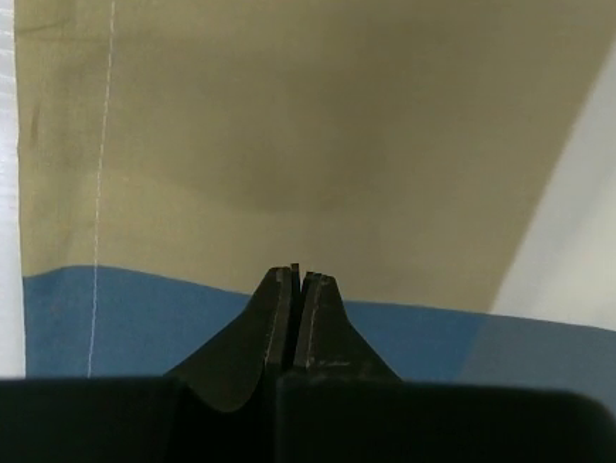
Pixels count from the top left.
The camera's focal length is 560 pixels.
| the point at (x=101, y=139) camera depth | 15 centimeters. |
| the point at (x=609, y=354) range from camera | 21 centimeters. |
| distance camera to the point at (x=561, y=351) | 21 centimeters. |
